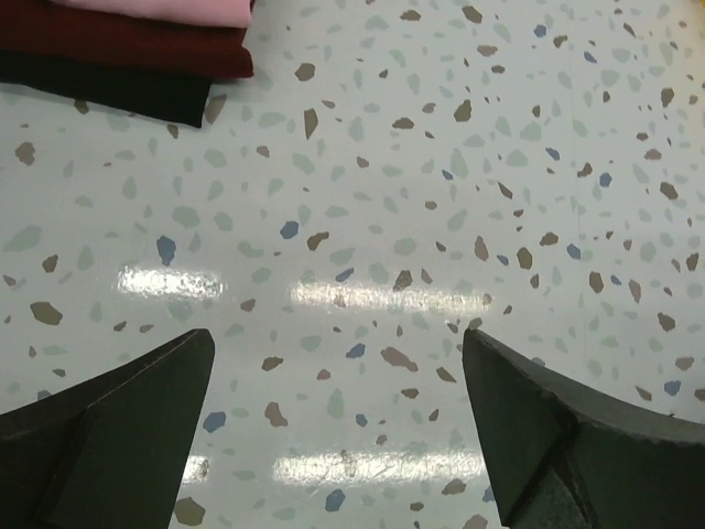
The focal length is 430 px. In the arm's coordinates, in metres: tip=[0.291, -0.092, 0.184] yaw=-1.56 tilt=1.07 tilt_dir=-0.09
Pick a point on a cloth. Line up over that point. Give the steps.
Cloth: at (172, 98)
Where the gripper would land: (301, 351)
Offset right in the picture: about -0.101 m
Offset up in the picture: about 0.178 m
Picture right, in the arm's axes = (cos(yaw), sin(yaw)) = (cos(-1.56), sin(-1.56)) = (0.011, -1.000)
Picture up, in the arm's axes = (-sin(yaw), cos(yaw)) = (1.000, 0.011)
Move = offset right * picture right + offset up * picture up = -0.101 * (0.011, -1.000) + 0.178 * (1.000, 0.011) = (0.177, 0.103) m
New position = tip + move = (0.291, -0.092) + (0.177, 0.103) = (0.468, 0.011) m
Length of the move = sqrt(0.177^2 + 0.103^2) = 0.205 m
Lined up before the move (within 0.02 m)? 0.205 >= 0.02, so no
